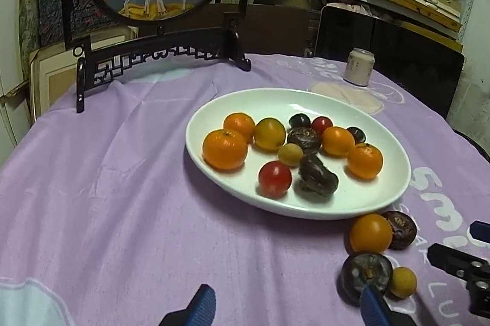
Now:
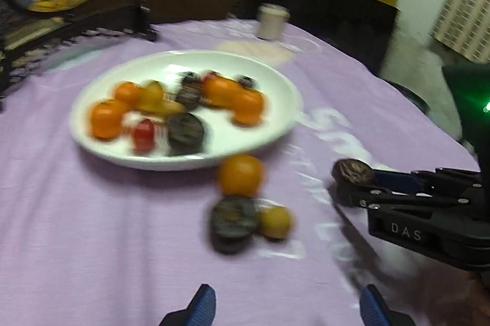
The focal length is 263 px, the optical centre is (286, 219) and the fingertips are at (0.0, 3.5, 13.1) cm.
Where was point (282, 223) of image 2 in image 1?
[410, 284]
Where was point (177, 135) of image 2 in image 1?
[311, 185]
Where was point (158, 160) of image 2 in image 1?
[292, 206]
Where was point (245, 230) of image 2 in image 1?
[381, 288]
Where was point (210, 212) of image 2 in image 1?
[340, 265]
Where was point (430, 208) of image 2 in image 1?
out of view
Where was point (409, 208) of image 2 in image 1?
out of view
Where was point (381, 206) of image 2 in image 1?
[488, 283]
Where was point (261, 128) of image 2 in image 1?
[377, 184]
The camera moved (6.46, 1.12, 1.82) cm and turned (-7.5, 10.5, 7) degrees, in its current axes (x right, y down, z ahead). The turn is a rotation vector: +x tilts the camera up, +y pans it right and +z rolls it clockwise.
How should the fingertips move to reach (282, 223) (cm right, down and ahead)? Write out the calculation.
In image 1: (410, 284)
Lens distortion: too large to triangulate
Depth ≈ 18.3 cm
Right of the camera = (x − centre x) × depth ÷ focal length = (282 − 286) × 18.3 ÷ 263 = -0.3 cm
Down from the camera = (y − centre y) × depth ÷ focal length = (223 − 219) × 18.3 ÷ 263 = 0.3 cm
From the fingertips = (right, down, depth) − fingertips = (-0.3, 0.3, 18.3) − (0.0, 3.5, 13.1) = (-0.3, -3.2, 5.2) cm
Between the fingers? no
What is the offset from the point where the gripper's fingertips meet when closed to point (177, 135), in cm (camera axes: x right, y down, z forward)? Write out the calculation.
In image 1: (311, 185)
Lens distortion: too large to triangulate
Depth ≈ 19.6 cm
Right of the camera ≈ -9.1 cm
Down from the camera ≈ -6.9 cm
From the fingertips = (right, down, depth) − fingertips = (-9.1, -6.9, 19.6) − (0.0, 3.5, 13.1) = (-9.1, -10.4, 6.5) cm
Between the fingers? no
